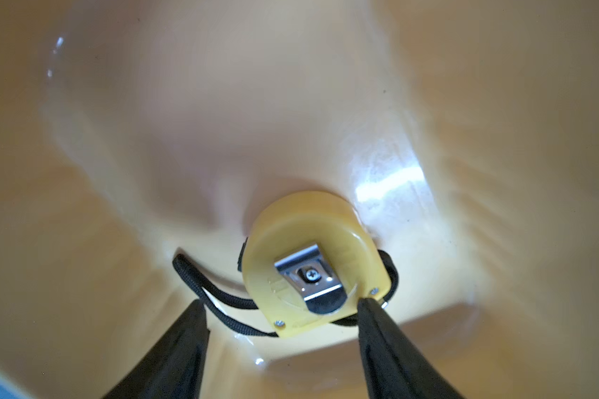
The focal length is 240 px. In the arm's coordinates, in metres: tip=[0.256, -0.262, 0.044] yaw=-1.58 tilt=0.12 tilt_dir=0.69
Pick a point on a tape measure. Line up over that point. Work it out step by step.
Tape measure: pixel (311, 262)
Going straight down, the gripper lands at: (280, 297)
Offset right in the image ~ 0.013 m
Offset up in the image ~ 0.020 m
Image right, in the arm's axes = (cos(yaw), sin(yaw)) = (cos(-1.58), sin(-1.58)) = (-0.009, -1.000)
Image up, in the arm's axes = (-sin(yaw), cos(yaw)) = (1.000, -0.009)
Move = offset right * image right + offset up * image up = 0.013 * (-0.009, -1.000) + 0.020 * (1.000, -0.009) = (0.020, -0.013) m
New position = tip + move = (0.256, -0.262) + (0.020, -0.013) = (0.276, -0.275) m
Distance to move = sqrt(0.020**2 + (-0.013)**2) = 0.024 m
Lined up already (within 0.02 m)? 0.024 >= 0.02, so no
